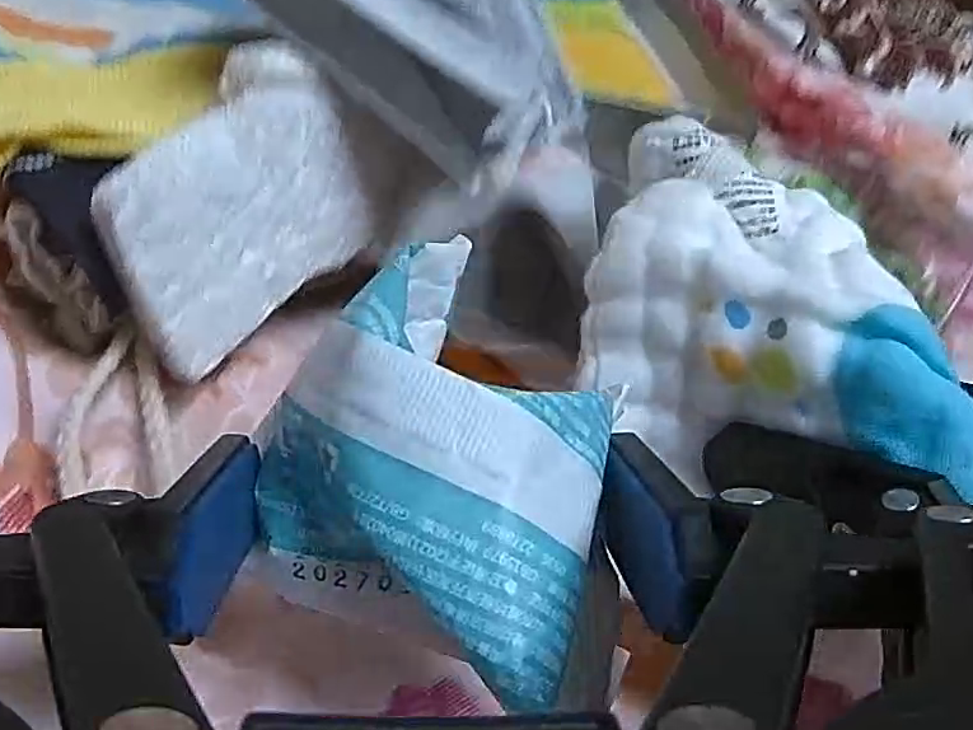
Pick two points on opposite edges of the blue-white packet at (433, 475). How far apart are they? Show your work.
Actual size ≈ 4.9 cm
Edges: (260, 475), (602, 475)
Apparent size = 602 - 260 = 342 px
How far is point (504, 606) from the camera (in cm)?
11.5
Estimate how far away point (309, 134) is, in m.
0.24
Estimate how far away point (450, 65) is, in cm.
23.4
